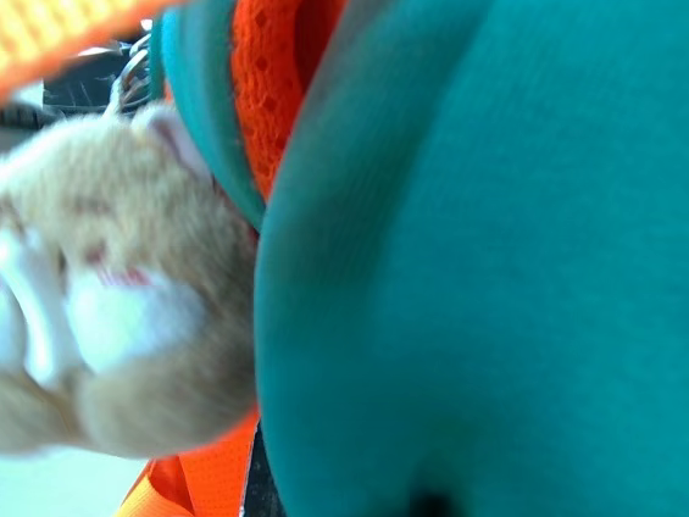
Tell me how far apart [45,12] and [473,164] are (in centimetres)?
6.1

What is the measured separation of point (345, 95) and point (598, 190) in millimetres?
33

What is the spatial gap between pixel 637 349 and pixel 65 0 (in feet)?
0.290

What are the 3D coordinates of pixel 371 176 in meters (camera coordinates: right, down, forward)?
(0.003, -0.010, 0.061)

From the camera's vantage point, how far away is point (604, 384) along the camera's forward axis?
0.062 meters

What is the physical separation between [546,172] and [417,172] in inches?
0.60

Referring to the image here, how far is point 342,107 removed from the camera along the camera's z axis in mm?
62

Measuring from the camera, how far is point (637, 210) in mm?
58

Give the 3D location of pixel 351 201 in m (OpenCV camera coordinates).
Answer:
(0.001, -0.007, 0.062)

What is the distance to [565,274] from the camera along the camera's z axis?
60 millimetres

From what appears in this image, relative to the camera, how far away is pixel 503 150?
0.059m

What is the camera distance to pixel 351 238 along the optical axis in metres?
0.062

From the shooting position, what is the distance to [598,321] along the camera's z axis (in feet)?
0.198

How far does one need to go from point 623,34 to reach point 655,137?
12 mm

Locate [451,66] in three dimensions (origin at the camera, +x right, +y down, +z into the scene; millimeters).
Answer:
(13, -23, 58)

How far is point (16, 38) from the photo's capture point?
0.062 meters

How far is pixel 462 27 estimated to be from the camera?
5.7 cm

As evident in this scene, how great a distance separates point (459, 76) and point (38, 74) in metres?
0.062
